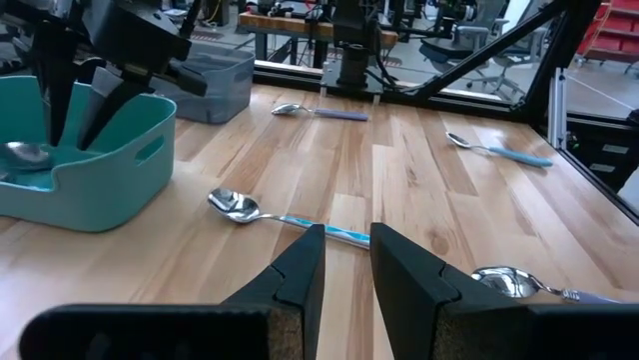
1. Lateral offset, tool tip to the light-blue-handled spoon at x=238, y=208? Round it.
9 centimetres to the left
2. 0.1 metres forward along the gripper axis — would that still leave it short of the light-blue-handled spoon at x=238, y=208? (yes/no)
yes
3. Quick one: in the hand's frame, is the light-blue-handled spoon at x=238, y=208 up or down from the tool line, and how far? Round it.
7 centimetres down
